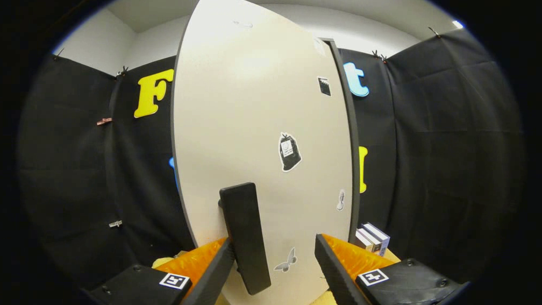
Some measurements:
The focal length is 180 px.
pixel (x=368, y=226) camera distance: 55.1 centimeters
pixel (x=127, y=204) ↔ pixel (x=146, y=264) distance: 45.3 centimeters
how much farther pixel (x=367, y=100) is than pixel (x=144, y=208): 17.1 centimeters
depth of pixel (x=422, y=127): 70.3 centimeters
